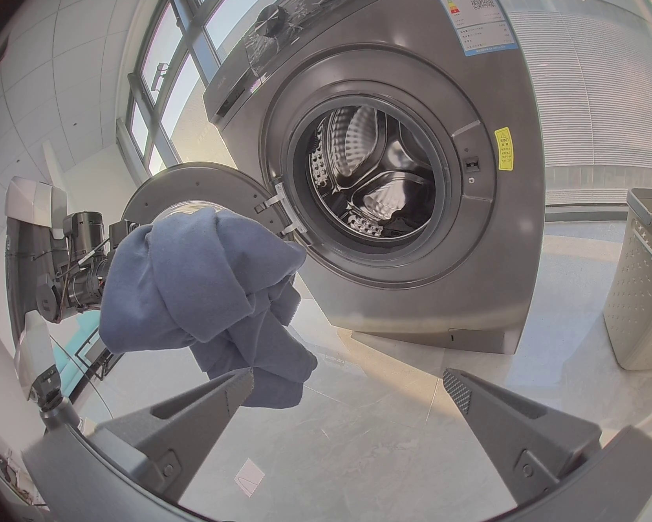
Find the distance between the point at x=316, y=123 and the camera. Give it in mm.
318 mm
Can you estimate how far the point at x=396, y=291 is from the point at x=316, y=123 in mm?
375 mm
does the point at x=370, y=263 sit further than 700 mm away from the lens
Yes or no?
no
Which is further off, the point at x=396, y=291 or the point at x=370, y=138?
the point at x=370, y=138
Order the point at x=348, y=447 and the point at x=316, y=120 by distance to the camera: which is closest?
the point at x=316, y=120
